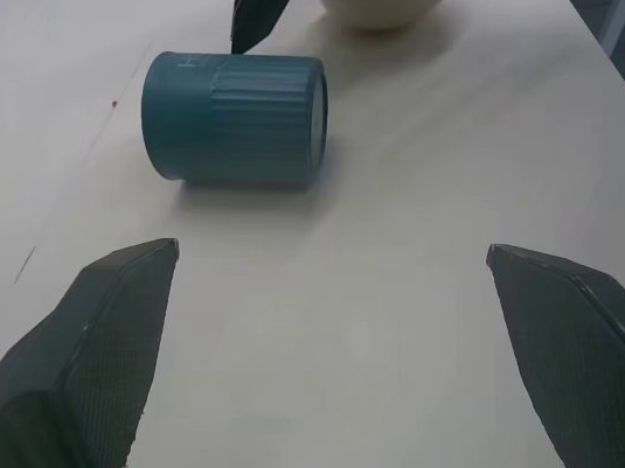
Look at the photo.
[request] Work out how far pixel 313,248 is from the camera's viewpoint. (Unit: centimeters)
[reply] 27.3 cm.
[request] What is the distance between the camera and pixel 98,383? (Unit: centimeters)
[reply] 6.4 cm.
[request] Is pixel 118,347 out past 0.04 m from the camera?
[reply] Yes.
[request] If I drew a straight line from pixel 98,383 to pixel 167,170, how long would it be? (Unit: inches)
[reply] 9.1 in.
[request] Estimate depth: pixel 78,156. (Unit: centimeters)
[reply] 35.2 cm.
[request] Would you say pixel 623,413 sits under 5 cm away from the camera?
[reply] No.
